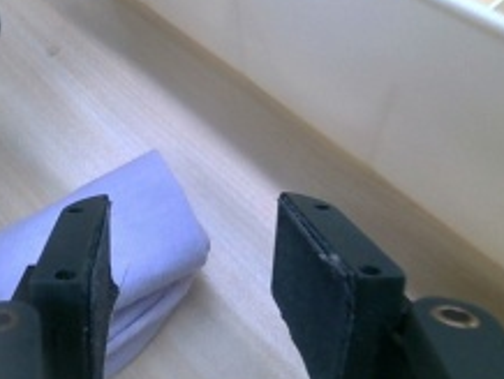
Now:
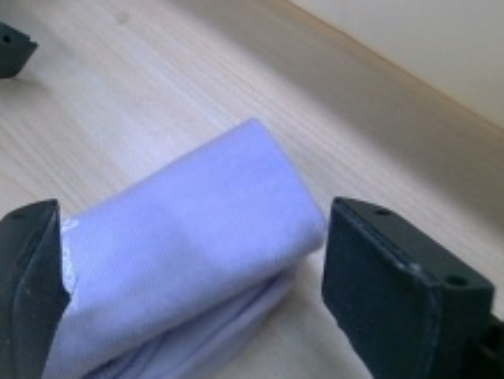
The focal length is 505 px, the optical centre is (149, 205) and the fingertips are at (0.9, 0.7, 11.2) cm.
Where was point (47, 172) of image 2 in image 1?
out of view
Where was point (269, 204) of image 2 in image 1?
[160, 226]
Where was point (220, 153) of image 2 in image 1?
[124, 180]
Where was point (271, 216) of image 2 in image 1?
[161, 236]
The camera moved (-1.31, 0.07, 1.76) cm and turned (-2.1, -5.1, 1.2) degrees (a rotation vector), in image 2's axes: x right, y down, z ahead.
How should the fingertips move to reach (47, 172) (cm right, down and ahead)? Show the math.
Match in image 1: out of view, so can't triangulate
Depth by eye ~ 17.9 cm
Right of the camera = (x - centre x) * depth / focal length = (47 - 149) * 17.9 / 505 = -3.6 cm
Down from the camera = (y - centre y) * depth / focal length = (172 - 205) * 17.9 / 505 = -1.2 cm
From the fingertips = (right, down, depth) - fingertips = (-3.6, -1.2, 17.9) - (0.9, 0.7, 11.2) = (-4.5, -1.9, 6.7) cm
Between the fingers? no
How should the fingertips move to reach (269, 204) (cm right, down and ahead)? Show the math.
Match in image 1: (160, 226)
Lens distortion: small
Corrected for the turn = (160, 226) rotated by (2.1, 5.1, -1.2) degrees = (205, 207)
Shift in x = 205 - 269 = -64 px
Pixels from centre = 205 - 149 = 56 px
Depth = (focal length * move right - pixels from centre * move ahead) / shift = (505 * (-1.31) - 56 * 1.76) / (-64) = (-661.55 - 98.56) / (-64) = -760.11 / (-64) = 11.9 cm
Right of the camera = (x - centre x) * depth / focal length = (269 - 149) * 11.9 / 505 = 2.8 cm
Down from the camera = (y - centre y) * depth / focal length = (204 - 205) * 11.9 / 505 = 0.0 cm
From the fingertips = (right, down, depth) - fingertips = (2.8, 0.0, 11.9) - (0.9, 0.7, 11.2) = (1.9, -0.7, 0.7) cm
Between the fingers? maybe
